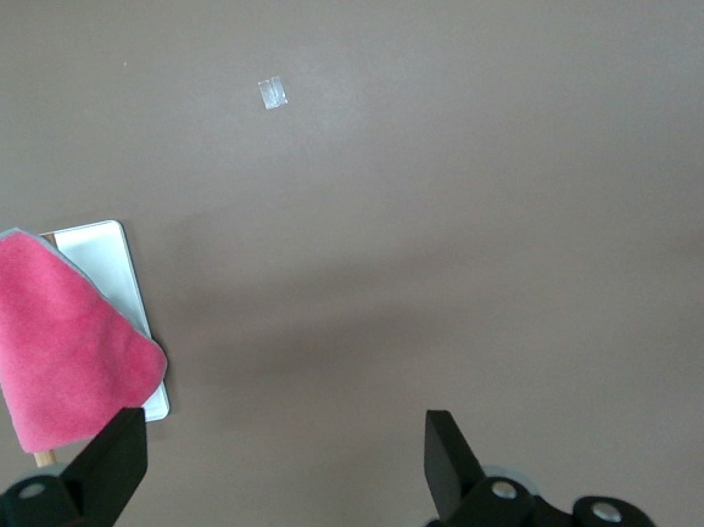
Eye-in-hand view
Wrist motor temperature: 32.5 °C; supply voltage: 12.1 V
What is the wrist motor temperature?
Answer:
The wrist motor temperature is 32.5 °C.
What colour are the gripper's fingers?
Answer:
The gripper's fingers are black.
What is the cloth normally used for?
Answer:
A cloth like this is normally used for wiping or drying surfaces.
Give the lateral move that would center the gripper on the cloth at (59, 351). No need to be exact.
Answer:
left: 225 mm
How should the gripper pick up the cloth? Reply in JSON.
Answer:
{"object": "cloth", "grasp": "pinch a fold from above", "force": "gentle but firm", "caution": "lift slowly so the things under it are not dragged along"}
what is distance of the cloth at (59, 351) to the camera
No need to be exact.
Answer:
roughly 425 mm
